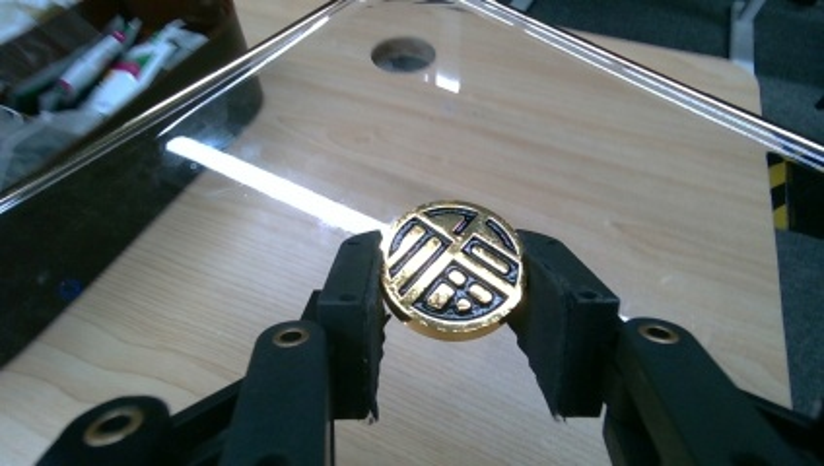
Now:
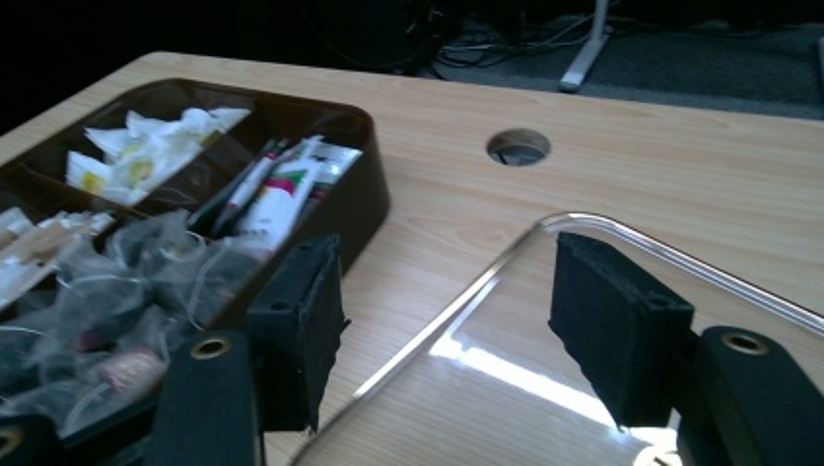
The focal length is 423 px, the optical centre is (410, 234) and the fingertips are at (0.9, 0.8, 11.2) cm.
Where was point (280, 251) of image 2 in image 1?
[103, 126]
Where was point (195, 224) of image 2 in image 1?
[13, 99]
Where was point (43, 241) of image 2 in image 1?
out of view
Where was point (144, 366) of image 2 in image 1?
out of view
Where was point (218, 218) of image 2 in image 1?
[44, 96]
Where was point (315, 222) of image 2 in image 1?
[147, 101]
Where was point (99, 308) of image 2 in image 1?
out of view
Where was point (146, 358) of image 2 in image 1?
out of view
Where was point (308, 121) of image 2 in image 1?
[174, 5]
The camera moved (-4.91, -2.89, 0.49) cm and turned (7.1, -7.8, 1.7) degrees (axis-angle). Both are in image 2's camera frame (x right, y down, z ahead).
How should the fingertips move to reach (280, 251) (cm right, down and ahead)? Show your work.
In image 1: (103, 126)
Lens distortion: small
With the camera's turn undone = (103, 126) rotated by (-7.1, 7.8, -1.7) degrees = (187, 194)
Shift in x = 187 - 280 = -93 px
Pixels from centre = 187 - 410 = -223 px
Depth = (focal length * move right - pixels from centre * move ahead) / shift = (423 * (-4.91) - (-223) * 0.49) / (-93) = (-2076.93 - (-109.27)) / (-93) = -1967.66 / (-93) = 21.2 cm
Right of the camera = (x - centre x) * depth / focal length = (280 - 410) * 21.2 / 423 = -6.5 cm
Down from the camera = (y - centre y) * depth / focal length = (251 - 234) * 21.2 / 423 = 0.9 cm
From the fingertips = (right, down, depth) - fingertips = (-6.5, 0.9, 21.2) - (0.9, 0.8, 11.2) = (-7.4, 0.1, 10.0) cm
Between the fingers? no
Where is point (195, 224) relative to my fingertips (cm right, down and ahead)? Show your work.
In image 1: (13, 99)
Lens distortion: small
With the camera's turn undone = (13, 99) rotated by (-7.1, 7.8, -1.7) degrees = (116, 175)
Shift in x = 116 - 195 = -79 px
Pixels from centre = 116 - 410 = -294 px
Depth = (focal length * move right - pixels from centre * move ahead) / shift = (423 * (-4.91) - (-294) * 0.49) / (-79) = (-2076.93 - (-144.06)) / (-79) = -1932.87 / (-79) = 24.5 cm
Right of the camera = (x - centre x) * depth / focal length = (195 - 410) * 24.5 / 423 = -12.5 cm
Down from the camera = (y - centre y) * depth / focal length = (224 - 234) * 24.5 / 423 = -0.6 cm
From the fingertips = (right, down, depth) - fingertips = (-12.5, -0.6, 24.5) - (0.9, 0.8, 11.2) = (-13.4, -1.4, 13.3) cm
Between the fingers? no
